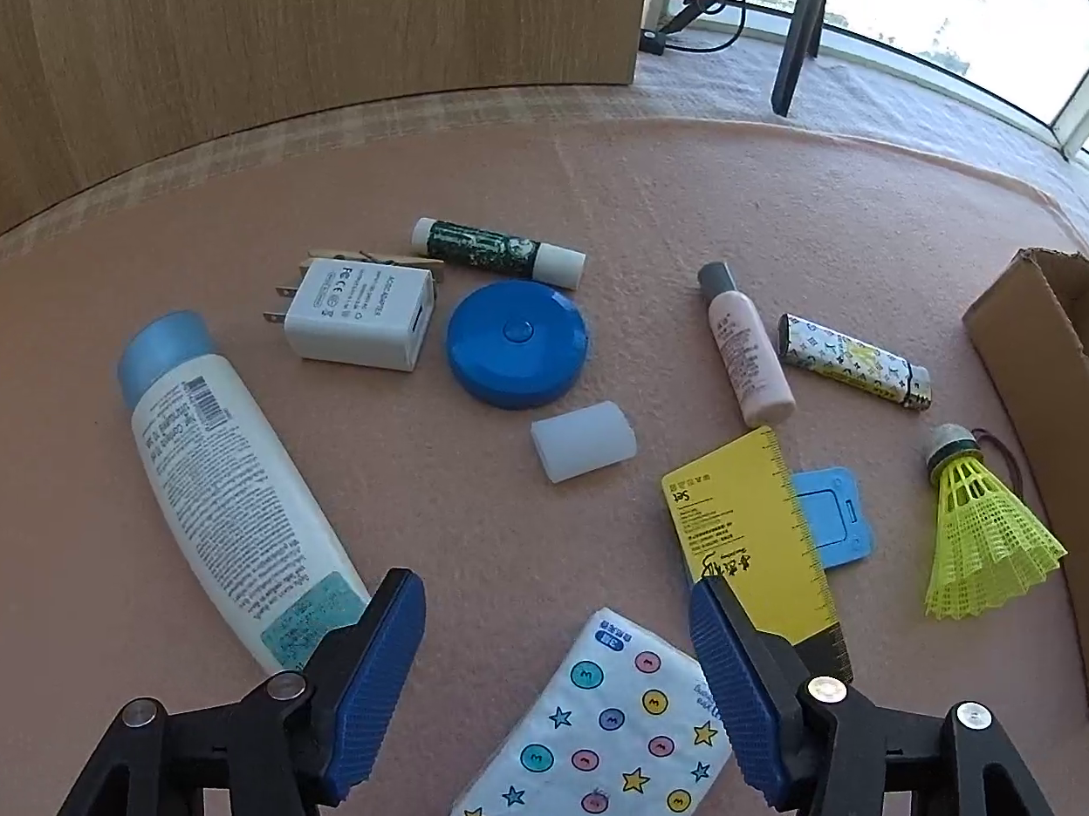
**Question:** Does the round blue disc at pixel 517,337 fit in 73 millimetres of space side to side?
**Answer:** yes

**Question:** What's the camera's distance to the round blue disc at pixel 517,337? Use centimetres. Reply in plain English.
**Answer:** The camera is separated from the round blue disc at pixel 517,337 by 18.4 centimetres.

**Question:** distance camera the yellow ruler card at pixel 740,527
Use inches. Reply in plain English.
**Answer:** The yellow ruler card at pixel 740,527 sits 6.6 inches from the camera.

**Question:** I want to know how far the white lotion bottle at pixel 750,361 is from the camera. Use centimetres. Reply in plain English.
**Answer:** The white lotion bottle at pixel 750,361 is at a depth of 18.5 centimetres.

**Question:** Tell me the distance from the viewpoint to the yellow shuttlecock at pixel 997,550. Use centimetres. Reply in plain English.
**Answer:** The yellow shuttlecock at pixel 997,550 lies at roughly 13.6 centimetres from the camera.

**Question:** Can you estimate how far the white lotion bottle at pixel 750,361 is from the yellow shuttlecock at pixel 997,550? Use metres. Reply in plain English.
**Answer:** The vector from the yellow shuttlecock at pixel 997,550 to the white lotion bottle at pixel 750,361 has a length of 0.116 metres.

